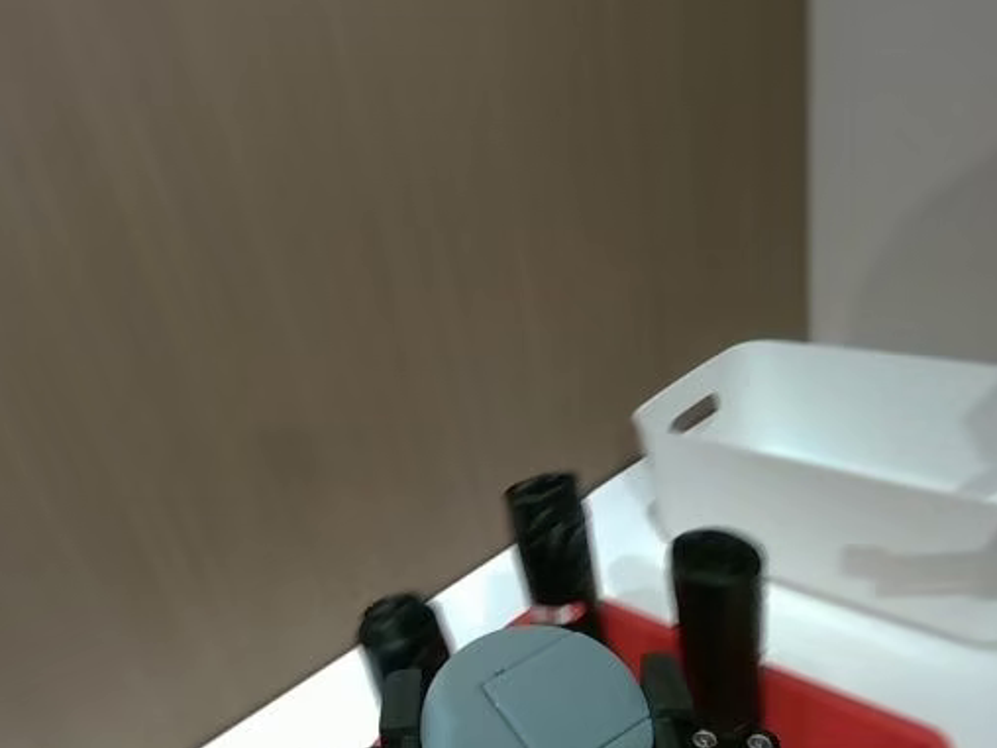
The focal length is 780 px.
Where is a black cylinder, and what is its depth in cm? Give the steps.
Pixel: (552, 538)
Opposite edges: (522, 567), (589, 552)
Size in pixels = sqrt((589 - 522)^2 + (567 - 552)^2) = 69 px
Actual size: about 4.0 cm
Depth = focal length * actual size / size in pixels = 780 * 4.0 / 69 = 45.2 cm
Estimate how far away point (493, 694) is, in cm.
17.6
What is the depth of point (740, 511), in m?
0.572
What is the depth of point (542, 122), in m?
0.613
